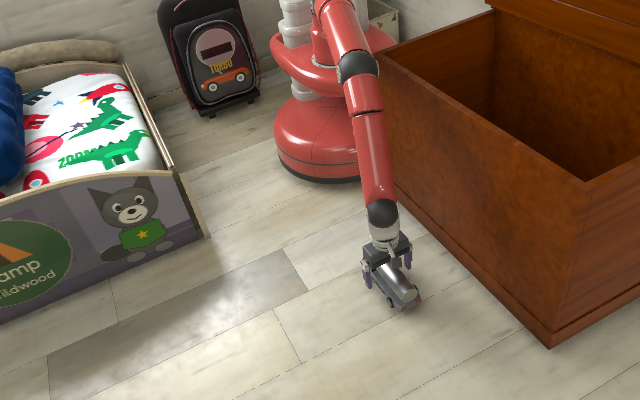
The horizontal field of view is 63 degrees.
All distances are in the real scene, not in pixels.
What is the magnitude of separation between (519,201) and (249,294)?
76.5 cm

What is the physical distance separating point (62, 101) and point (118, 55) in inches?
16.13

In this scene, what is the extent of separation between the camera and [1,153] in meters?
1.377

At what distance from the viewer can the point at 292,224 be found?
164.4 centimetres

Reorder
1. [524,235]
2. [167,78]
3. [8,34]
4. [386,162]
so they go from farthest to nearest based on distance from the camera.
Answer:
[167,78]
[8,34]
[386,162]
[524,235]

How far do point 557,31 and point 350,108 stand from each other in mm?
565

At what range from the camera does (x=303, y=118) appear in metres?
1.792

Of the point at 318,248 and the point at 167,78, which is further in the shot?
the point at 167,78

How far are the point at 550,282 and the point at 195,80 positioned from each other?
1531 mm

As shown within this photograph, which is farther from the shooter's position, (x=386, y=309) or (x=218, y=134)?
(x=218, y=134)

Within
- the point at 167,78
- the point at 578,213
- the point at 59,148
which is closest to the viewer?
the point at 578,213

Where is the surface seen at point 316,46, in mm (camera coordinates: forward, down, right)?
(1563, -463, -11)

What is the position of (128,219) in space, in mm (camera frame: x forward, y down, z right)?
(1497, 56, -554)

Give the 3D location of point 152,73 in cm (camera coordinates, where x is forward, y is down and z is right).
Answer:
(226.9, -55.4, -73.4)

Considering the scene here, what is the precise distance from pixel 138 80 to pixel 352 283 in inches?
51.96

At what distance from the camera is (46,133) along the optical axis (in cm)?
167.2

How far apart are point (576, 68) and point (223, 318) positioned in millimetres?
1127

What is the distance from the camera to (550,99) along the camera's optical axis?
1.441m

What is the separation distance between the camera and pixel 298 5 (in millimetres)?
1664

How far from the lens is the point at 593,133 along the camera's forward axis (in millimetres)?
1350

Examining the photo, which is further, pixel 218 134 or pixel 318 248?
pixel 218 134

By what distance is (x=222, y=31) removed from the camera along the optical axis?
2001 mm

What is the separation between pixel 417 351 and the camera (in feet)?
4.064
